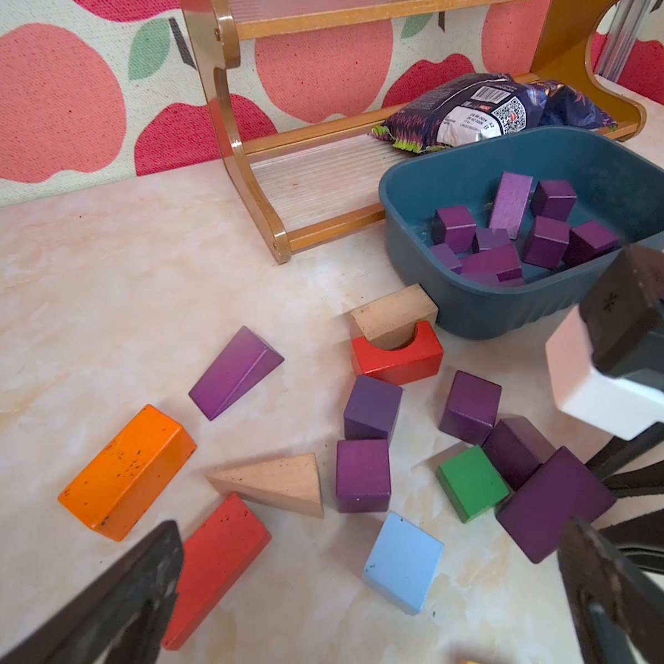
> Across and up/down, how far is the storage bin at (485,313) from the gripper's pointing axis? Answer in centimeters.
It's 8.2 centimeters right and 2.1 centimeters down in the gripper's frame.
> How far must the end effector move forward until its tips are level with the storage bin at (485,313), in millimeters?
Something like 168 millimeters.
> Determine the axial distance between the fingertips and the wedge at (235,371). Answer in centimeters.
Estimated 15.1 centimeters.
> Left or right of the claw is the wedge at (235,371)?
Left for the wedge at (235,371).
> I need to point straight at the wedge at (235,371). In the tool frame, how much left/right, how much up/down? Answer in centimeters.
Aligning the claw with the wedge at (235,371) in the tool frame takes 8.9 centimeters left and 5.4 centimeters down.
